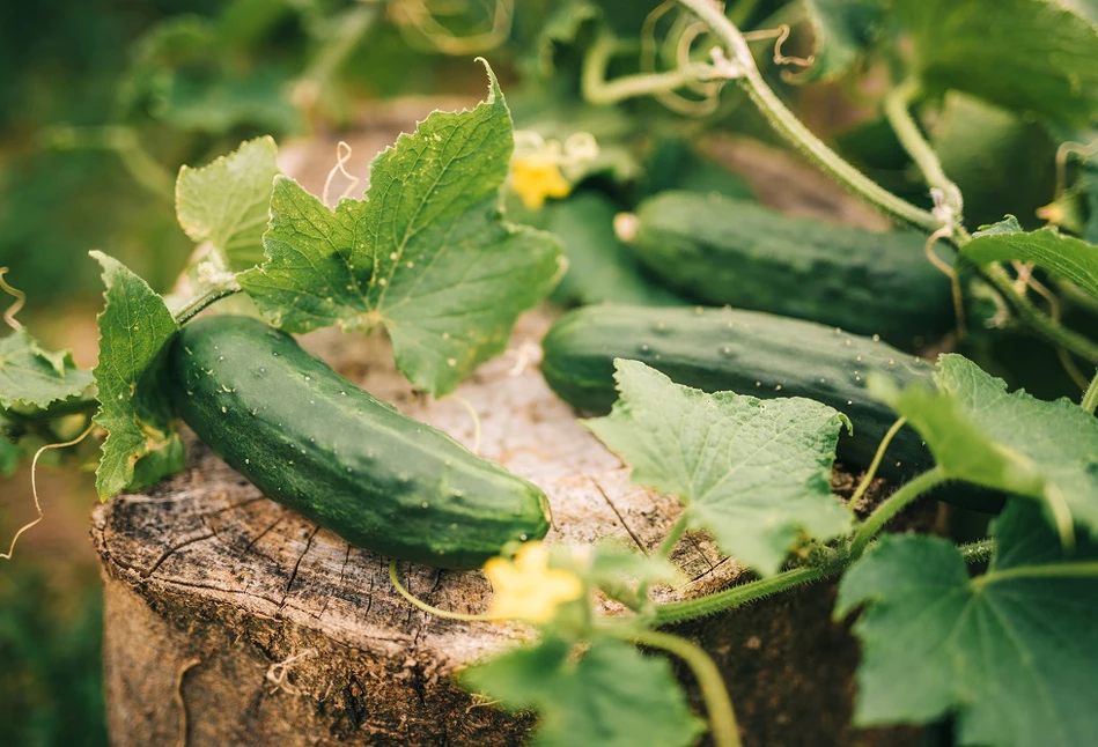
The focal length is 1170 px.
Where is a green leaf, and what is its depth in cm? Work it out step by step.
Pixel: (412, 250)
Edge pixels: (257, 303), (549, 234)
Apparent size = sqrt((549 - 257)^2 + (303 - 234)^2) = 300 px
True size ≈ 9.1 cm
Distance = focal length * true size / apparent size = 1170 * 9.1 / 300 = 35.5 cm
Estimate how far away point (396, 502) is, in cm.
31.9
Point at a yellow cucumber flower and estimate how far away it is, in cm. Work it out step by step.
Pixel: (530, 585)
Edge pixels: (488, 579), (582, 588)
Apparent size = sqrt((582 - 488)^2 + (588 - 579)^2) = 94 px
True size ≈ 2.1 cm
Distance = focal length * true size / apparent size = 1170 * 2.1 / 94 = 26.1 cm
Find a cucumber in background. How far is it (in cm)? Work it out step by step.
Pixel: (795, 266)
Edge pixels: (638, 227), (952, 305)
Apparent size = sqrt((952 - 638)^2 + (305 - 227)^2) = 324 px
True size ≈ 11.6 cm
Distance = focal length * true size / apparent size = 1170 * 11.6 / 324 = 41.9 cm
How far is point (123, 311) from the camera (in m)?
0.326
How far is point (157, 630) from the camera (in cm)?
35.3
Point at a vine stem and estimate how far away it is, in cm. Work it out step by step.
Pixel: (780, 586)
Edge pixels: (655, 616), (993, 542)
Apparent size = sqrt((993 - 655)^2 + (616 - 542)^2) = 346 px
True size ≈ 9.3 cm
Distance = focal length * true size / apparent size = 1170 * 9.3 / 346 = 31.4 cm
